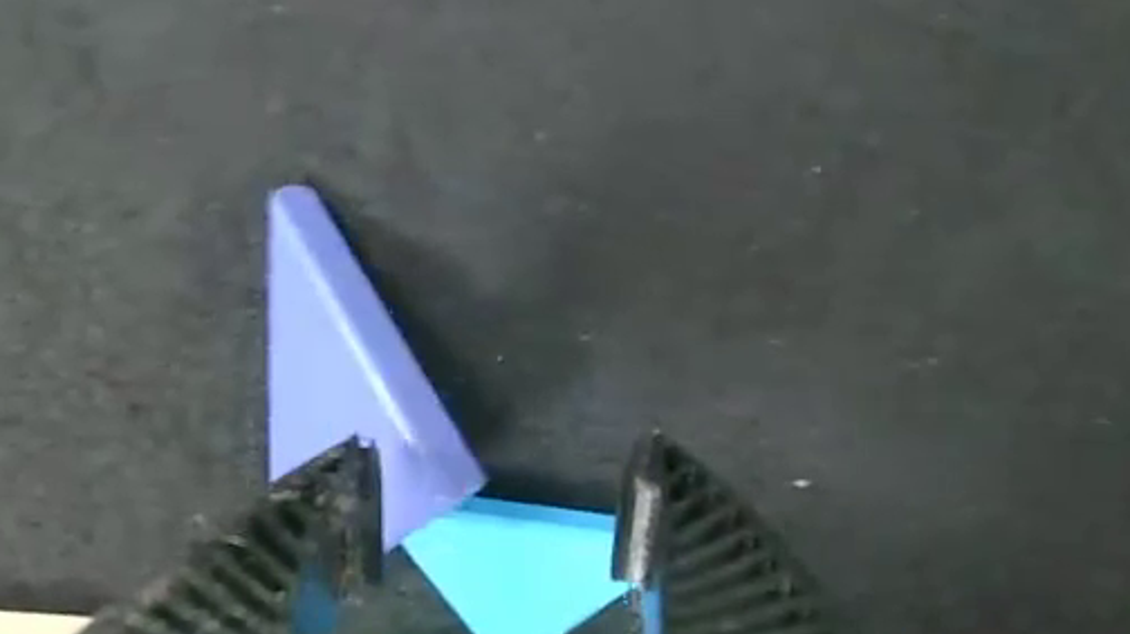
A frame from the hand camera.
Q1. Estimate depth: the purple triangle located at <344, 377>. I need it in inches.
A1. 5.7 inches

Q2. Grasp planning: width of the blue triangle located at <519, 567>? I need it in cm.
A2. 2.6 centimeters

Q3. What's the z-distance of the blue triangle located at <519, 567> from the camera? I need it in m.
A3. 0.155 meters

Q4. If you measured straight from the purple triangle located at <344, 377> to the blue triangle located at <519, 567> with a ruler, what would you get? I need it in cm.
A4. 4.0 centimeters

